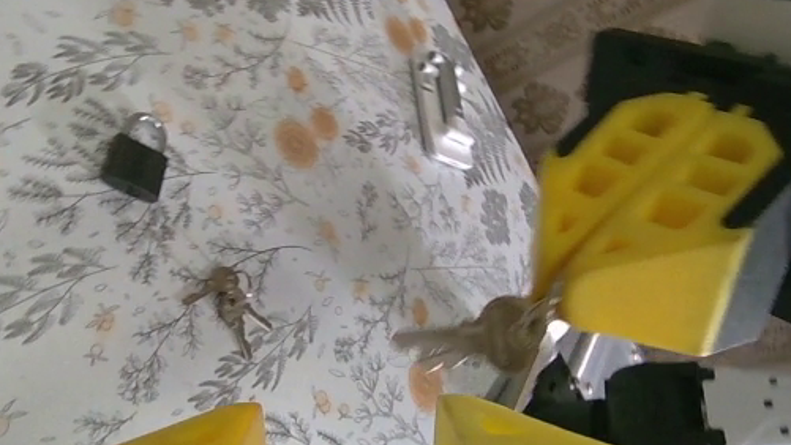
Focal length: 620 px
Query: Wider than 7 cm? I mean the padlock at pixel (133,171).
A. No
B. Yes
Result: A.
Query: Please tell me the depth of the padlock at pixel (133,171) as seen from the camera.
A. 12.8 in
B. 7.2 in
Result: A.
